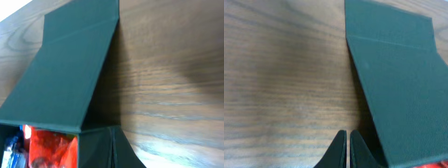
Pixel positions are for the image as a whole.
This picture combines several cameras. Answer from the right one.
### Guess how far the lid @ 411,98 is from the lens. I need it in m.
roughly 0.182 meters

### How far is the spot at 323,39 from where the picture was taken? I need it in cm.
roughly 21.5 centimeters

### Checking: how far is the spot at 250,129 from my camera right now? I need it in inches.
roughly 6.6 inches

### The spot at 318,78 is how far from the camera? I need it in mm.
roughly 202 millimeters

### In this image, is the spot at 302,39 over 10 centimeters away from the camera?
yes

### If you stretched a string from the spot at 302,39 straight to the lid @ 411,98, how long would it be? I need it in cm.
roughly 16.1 centimeters

